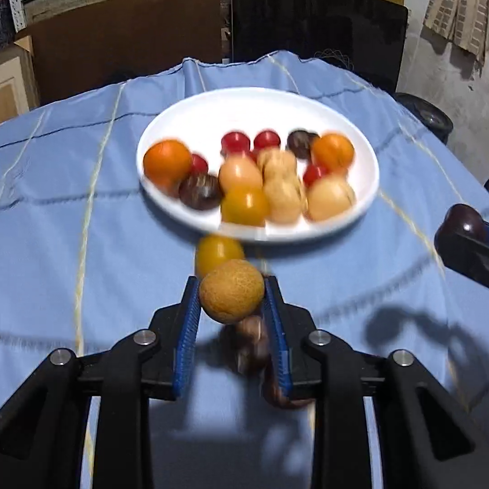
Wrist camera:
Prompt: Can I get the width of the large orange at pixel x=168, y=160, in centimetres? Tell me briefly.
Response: The large orange at pixel x=168, y=160: about 4.1 cm.

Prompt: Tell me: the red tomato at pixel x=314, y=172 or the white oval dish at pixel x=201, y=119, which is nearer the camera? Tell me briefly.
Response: Closer: the red tomato

